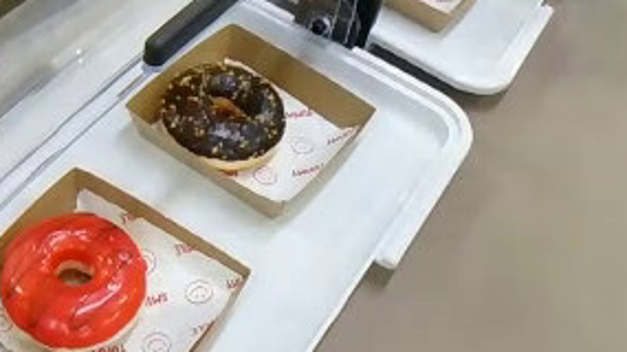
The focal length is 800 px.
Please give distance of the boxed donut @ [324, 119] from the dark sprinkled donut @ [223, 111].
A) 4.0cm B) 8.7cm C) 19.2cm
B
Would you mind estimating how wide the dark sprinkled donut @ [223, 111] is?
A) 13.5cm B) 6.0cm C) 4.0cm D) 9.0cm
D
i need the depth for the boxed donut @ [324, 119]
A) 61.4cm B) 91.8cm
A
